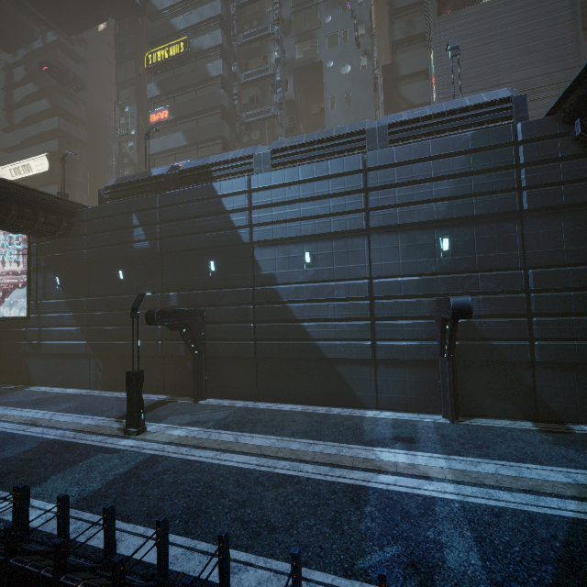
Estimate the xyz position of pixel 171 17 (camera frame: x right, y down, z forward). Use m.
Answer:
(-12.70, -28.60, 30.45)

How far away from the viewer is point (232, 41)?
28.8m

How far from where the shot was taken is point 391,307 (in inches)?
517

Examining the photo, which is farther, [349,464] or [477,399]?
[477,399]

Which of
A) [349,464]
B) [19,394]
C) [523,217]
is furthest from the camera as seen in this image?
[19,394]

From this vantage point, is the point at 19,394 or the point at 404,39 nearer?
the point at 19,394

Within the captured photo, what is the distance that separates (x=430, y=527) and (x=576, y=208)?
494 inches

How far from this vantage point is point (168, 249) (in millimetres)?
17156

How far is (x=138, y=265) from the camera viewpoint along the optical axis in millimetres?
18094

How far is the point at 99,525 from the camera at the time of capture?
669cm

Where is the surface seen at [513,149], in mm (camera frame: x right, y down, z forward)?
(8876, -5800, 11859)

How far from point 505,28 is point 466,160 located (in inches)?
745

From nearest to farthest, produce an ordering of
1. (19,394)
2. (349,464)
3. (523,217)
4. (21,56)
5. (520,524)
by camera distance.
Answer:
(520,524) < (349,464) < (523,217) < (19,394) < (21,56)

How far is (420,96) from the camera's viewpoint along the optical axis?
2636 centimetres

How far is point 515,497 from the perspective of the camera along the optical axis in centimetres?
709

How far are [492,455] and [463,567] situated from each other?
489 cm

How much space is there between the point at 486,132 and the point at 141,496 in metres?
17.5

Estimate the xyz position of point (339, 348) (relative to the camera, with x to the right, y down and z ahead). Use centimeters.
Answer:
(218, 256, 1379)

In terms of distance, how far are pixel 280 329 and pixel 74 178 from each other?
41.7 metres

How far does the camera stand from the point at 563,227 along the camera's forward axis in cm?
1141

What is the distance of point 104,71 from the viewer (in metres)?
44.6

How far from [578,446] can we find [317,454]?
8.36 m

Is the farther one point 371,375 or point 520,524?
point 371,375
